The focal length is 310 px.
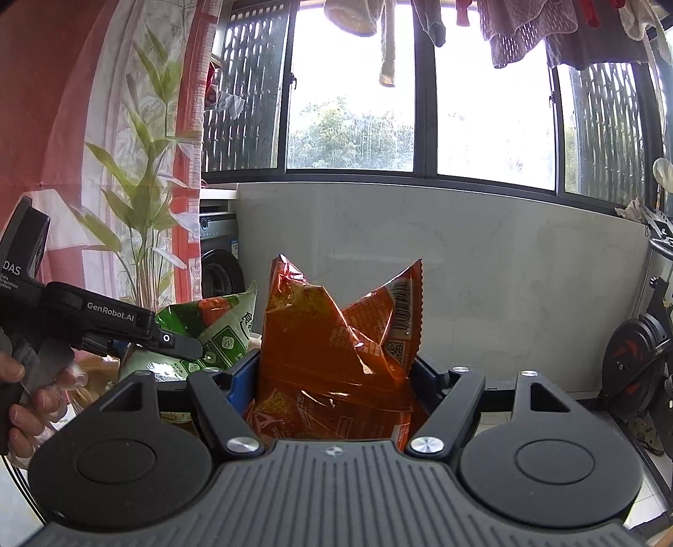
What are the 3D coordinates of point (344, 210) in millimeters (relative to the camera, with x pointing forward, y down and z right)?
(1425, -315, 42)

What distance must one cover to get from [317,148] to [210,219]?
0.667 m

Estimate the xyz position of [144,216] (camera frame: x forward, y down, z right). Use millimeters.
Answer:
(653, -151, -464)

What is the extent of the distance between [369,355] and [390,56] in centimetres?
125.1

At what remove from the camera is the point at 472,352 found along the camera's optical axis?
1.428m

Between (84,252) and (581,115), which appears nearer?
(84,252)

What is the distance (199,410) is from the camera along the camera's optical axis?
69 mm

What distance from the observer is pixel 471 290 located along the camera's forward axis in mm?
1366

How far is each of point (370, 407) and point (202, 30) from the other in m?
1.044

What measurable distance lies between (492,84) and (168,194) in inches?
61.63

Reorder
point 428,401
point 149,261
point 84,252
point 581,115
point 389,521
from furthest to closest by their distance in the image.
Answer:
1. point 581,115
2. point 149,261
3. point 84,252
4. point 428,401
5. point 389,521

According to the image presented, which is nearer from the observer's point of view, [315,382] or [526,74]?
[315,382]

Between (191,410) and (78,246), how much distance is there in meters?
0.642

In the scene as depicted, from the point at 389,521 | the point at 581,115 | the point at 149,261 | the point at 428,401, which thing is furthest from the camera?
the point at 581,115

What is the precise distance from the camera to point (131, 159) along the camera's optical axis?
0.579 metres

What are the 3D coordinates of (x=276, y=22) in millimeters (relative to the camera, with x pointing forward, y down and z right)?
(1414, -1556, -356)

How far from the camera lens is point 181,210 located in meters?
0.770

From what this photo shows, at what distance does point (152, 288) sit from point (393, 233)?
1028 millimetres

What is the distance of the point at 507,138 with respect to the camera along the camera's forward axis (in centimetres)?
130.3

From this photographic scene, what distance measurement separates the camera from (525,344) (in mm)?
1352

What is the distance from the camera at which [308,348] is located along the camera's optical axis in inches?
4.32

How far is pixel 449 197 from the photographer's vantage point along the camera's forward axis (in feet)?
4.276

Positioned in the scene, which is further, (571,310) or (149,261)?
(571,310)
